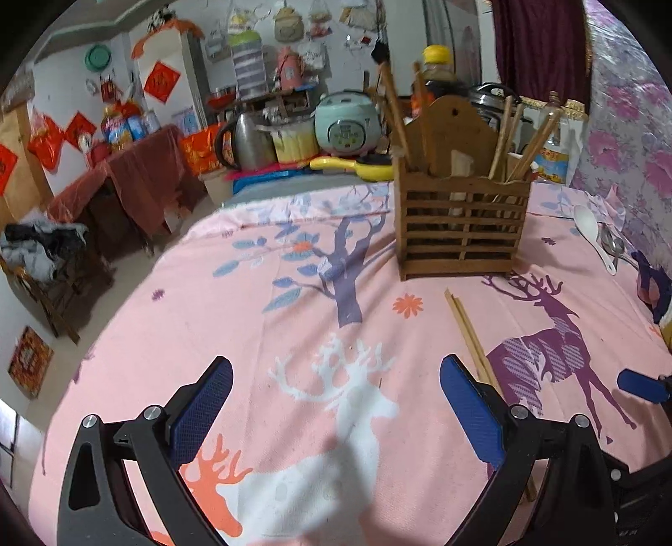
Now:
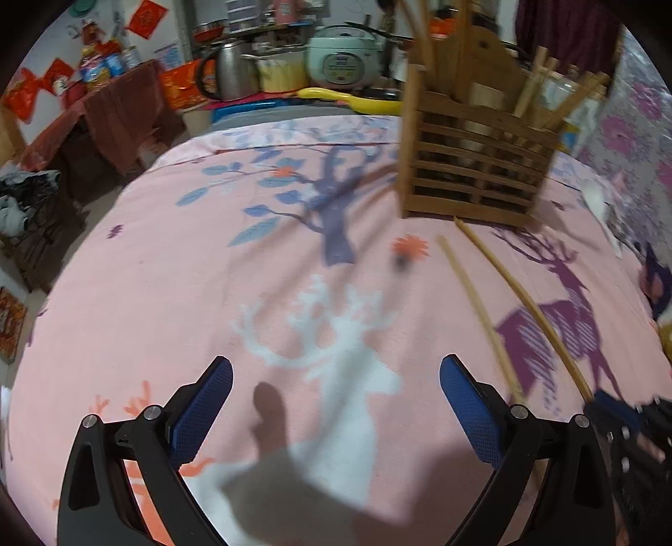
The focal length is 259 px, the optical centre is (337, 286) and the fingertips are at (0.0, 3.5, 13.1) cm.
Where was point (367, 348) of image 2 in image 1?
[372, 385]
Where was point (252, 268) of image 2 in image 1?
[282, 329]
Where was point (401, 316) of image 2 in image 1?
[399, 359]
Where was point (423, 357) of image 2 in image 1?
[416, 389]
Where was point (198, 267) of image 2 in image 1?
[238, 329]
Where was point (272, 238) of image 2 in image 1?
[297, 305]
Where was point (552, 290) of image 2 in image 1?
[537, 322]
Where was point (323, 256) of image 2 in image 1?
[337, 318]
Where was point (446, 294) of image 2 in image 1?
[436, 340]
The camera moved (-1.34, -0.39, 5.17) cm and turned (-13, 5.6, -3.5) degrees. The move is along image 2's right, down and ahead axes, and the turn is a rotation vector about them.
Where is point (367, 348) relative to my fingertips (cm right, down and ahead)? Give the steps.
Same point in image 1: (372, 385)
Lens distortion: small
Corrected for the turn = (372, 385) rotated by (13, -5.6, 3.5) degrees = (341, 323)
Disparity in x = 341 - 367 = -26 px
Pixels from centre = 341 - 337 = 4 px
Depth = (focal length × move right - pixels from centre × move ahead) / disparity = (259 × (-1.34) - 4 × 5.17) / (-26) = (-347.06 - 20.68) / (-26) = -367.74 / (-26) = 14.1 cm
Right of the camera = (x - centre x) × depth / focal length = (367 - 337) × 14.1 / 259 = 1.6 cm
Down from the camera = (y - centre y) × depth / focal length = (348 - 286) × 14.1 / 259 = 3.4 cm
From the fingertips = (right, down, depth) - fingertips = (1.6, 3.4, 14.1) - (0.0, 3.5, 13.1) = (1.6, -0.1, 1.0) cm
If I closed now, would that point be between the fingertips? maybe
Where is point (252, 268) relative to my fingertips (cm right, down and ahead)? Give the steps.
Same point in image 1: (282, 329)
Lens distortion: small
Corrected for the turn = (282, 329) rotated by (13, -5.6, 3.5) degrees = (255, 266)
Disparity in x = 255 - 252 = 3 px, too small to triangulate
Depth ≈ 18.4 cm
Right of the camera ≈ -6.3 cm
Down from the camera ≈ -1.3 cm
From the fingertips = (right, down, depth) - fingertips = (-6.3, -1.3, 18.4) - (0.0, 3.5, 13.1) = (-6.3, -4.8, 5.3) cm
If I closed now, would that point be between the fingertips? no
